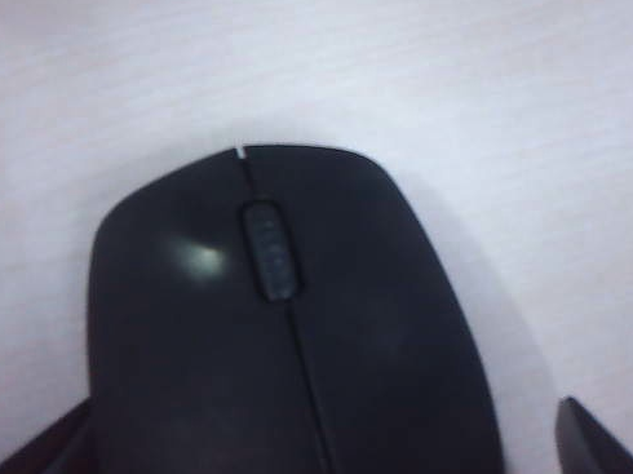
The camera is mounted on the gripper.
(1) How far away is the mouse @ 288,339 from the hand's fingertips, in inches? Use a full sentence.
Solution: The distance from the fingertips to the mouse @ 288,339 is 0.5 inches.
